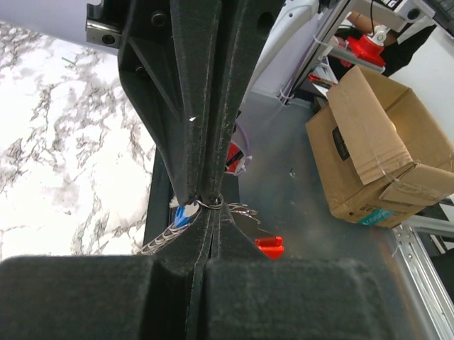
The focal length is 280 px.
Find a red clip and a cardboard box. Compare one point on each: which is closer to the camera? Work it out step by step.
Red clip: pixel (273, 249), depth ~ 20.7 cm
Cardboard box: pixel (384, 154), depth ~ 46.5 cm
Depths: 20.7 < 46.5
Closer: red clip
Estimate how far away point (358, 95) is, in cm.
55.6
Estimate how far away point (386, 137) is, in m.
0.470
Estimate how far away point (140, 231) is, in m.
0.416
